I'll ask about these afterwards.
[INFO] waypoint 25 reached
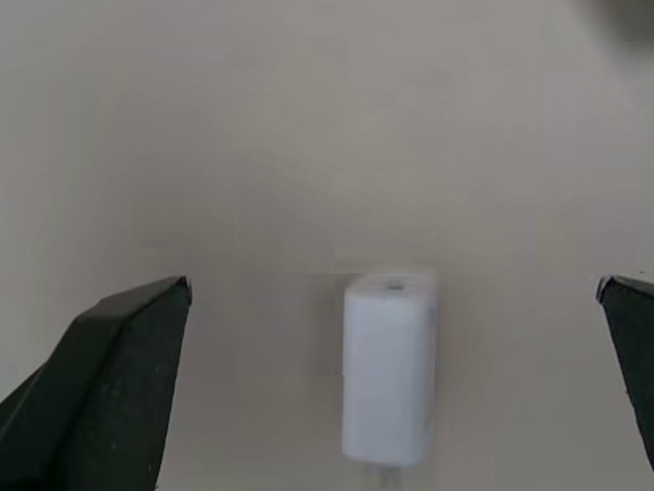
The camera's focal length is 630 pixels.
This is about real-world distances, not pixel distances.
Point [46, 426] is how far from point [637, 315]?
About 8.2 cm
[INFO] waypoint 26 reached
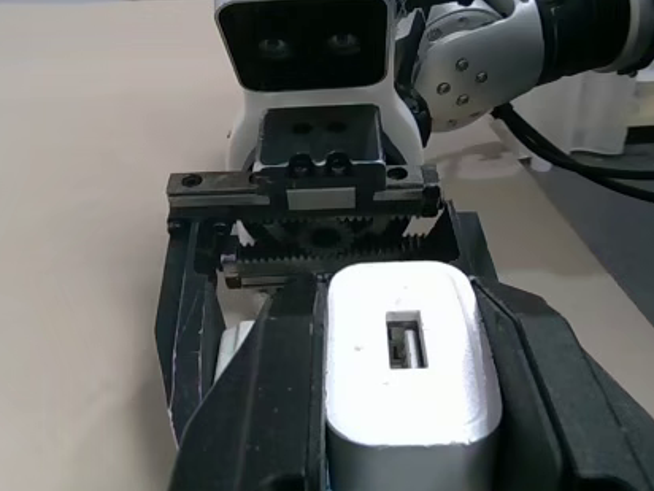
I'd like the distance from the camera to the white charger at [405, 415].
About 7.5 cm
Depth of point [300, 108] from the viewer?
About 18.6 cm
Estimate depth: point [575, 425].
About 6.4 cm
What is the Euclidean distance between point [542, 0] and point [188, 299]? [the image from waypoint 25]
About 13.3 cm
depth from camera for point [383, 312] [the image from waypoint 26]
About 9.0 cm
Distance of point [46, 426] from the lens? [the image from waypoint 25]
About 6.3 cm
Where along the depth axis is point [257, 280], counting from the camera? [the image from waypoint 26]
About 19.5 cm
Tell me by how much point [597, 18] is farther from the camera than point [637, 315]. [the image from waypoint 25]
About 7.6 cm
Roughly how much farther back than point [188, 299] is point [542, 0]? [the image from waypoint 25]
About 6.8 cm
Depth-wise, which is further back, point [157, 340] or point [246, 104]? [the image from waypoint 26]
Point [246, 104]
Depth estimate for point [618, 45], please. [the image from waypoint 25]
About 17.0 cm
